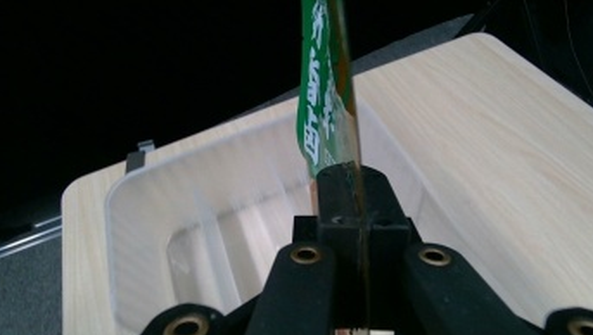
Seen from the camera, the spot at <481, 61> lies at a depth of 50.0 cm.
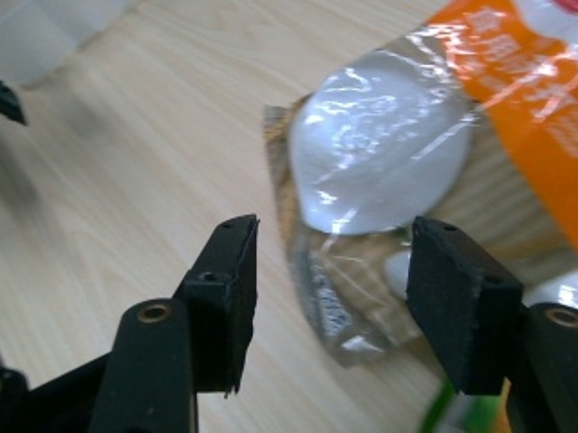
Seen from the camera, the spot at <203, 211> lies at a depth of 22.2 cm.
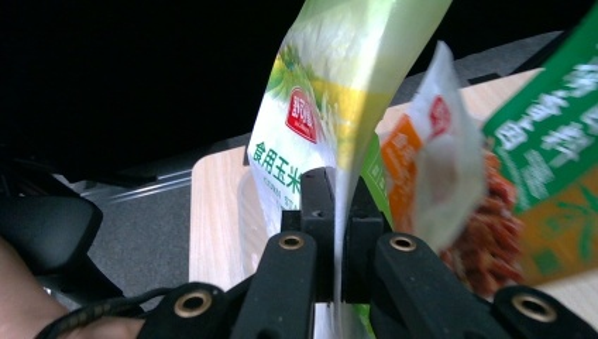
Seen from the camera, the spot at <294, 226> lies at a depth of 8.6 cm.
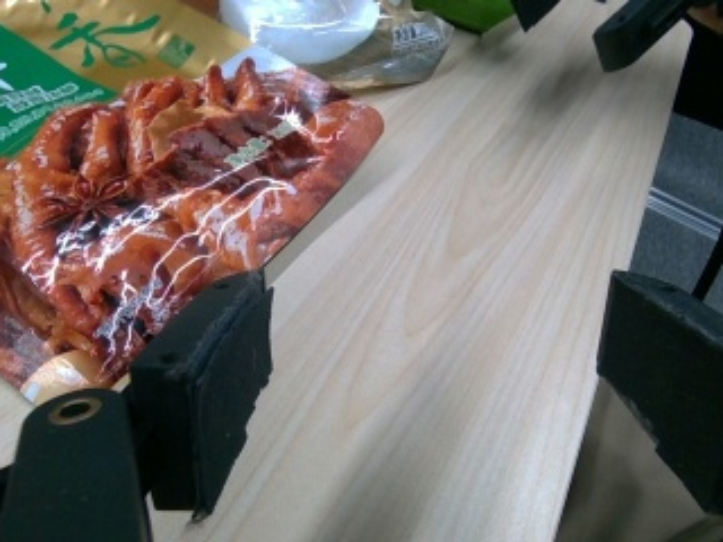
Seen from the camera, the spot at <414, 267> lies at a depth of 19.4 cm.
